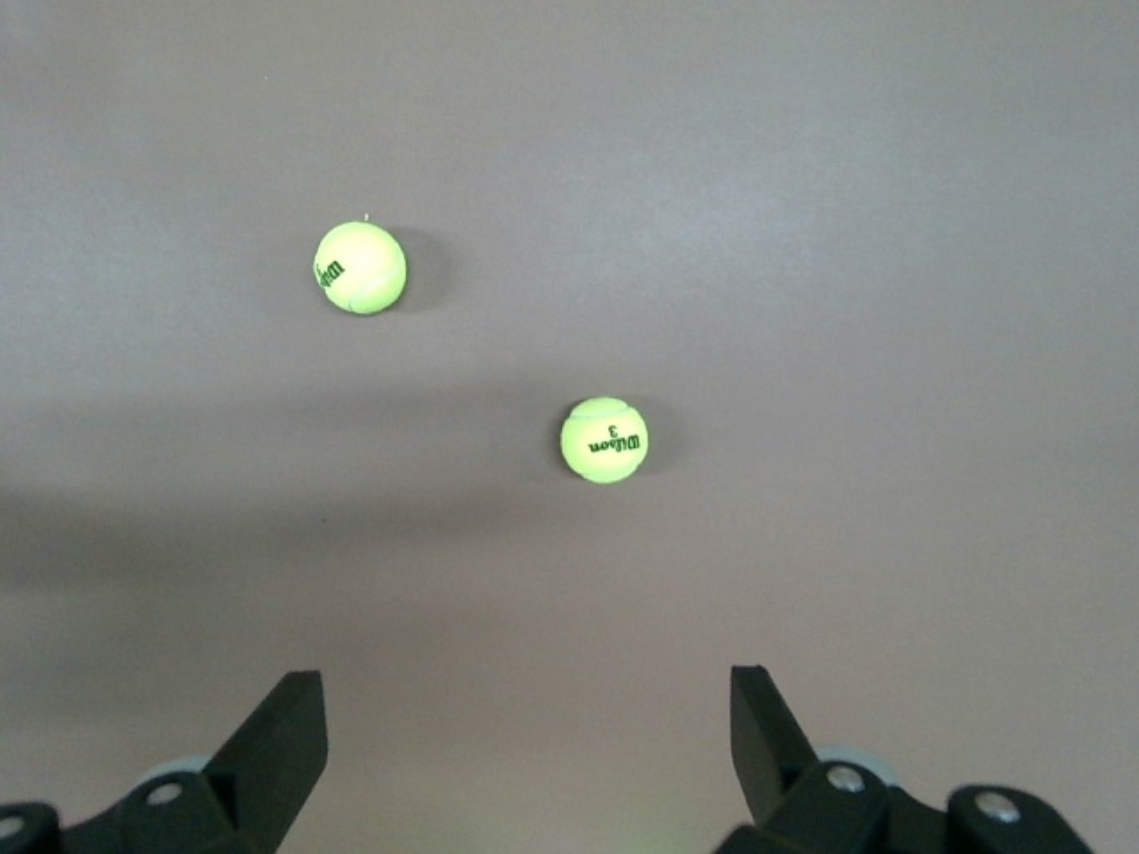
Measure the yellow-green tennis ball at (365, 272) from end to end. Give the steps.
Real span ≈ 6.6 cm
Edges: (327, 234), (394, 301)
Apparent span = √((394 − 327)² + (301 − 234)²) = 95 px
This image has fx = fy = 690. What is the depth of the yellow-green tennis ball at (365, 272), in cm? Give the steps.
Distance from the camera = focal length × real span ÷ apparent span = 690 × 6.6 ÷ 95 = 47.9 cm
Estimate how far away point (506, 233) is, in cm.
55.4
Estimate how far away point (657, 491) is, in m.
0.59
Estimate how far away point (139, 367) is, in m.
0.58
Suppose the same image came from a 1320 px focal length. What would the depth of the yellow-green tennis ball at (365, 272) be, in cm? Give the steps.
Distance from the camera = focal length × real span ÷ apparent span = 1320 × 6.6 ÷ 95 = 91.7 cm
